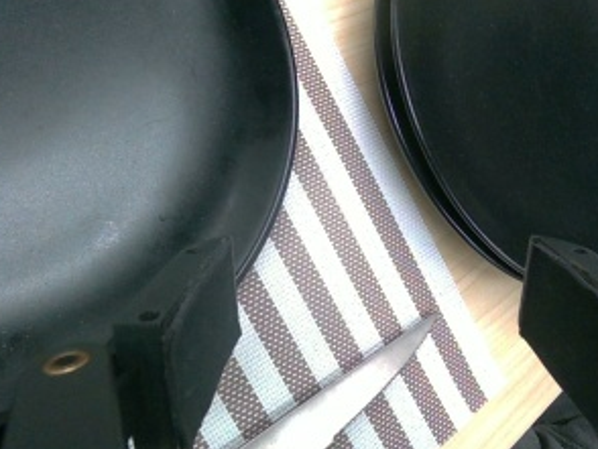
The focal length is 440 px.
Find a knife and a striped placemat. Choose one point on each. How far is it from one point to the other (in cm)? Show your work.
Knife: at (295, 439), depth ≈ 16.6 cm
Striped placemat: at (348, 277), depth ≈ 18.8 cm
Gap across the image ≈ 6.3 cm
Depth gap = 18.8 - 16.6 = 2.2 cm
Straight-line distance = sqrt(gap across the image^2 + depth gap^2) = sqrt(6.3^2 + 2.2^2) = 6.7 cm
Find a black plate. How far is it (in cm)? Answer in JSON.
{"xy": [100, 106], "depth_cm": 14.7}
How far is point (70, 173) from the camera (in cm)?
14.0
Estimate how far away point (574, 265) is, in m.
0.09
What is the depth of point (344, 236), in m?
0.19
